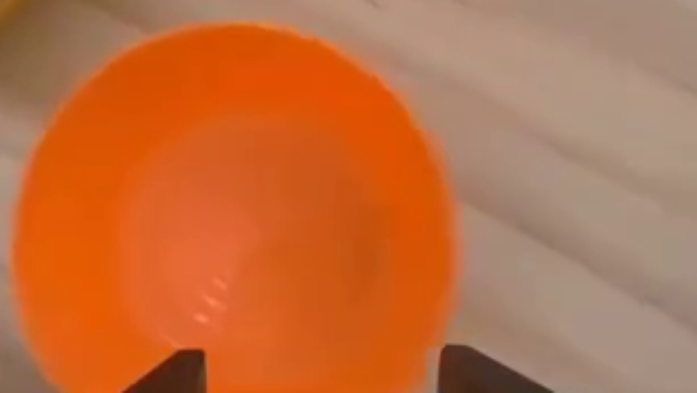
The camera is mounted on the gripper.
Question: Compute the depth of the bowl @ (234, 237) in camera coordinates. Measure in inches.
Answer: around 9.2 inches

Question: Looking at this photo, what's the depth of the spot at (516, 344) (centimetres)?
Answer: around 23.3 centimetres

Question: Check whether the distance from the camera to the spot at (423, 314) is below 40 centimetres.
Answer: yes

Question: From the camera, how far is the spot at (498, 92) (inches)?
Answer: around 9.3 inches

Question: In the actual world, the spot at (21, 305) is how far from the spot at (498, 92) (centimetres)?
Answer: around 15.5 centimetres

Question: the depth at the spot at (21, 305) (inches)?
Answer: around 7.4 inches

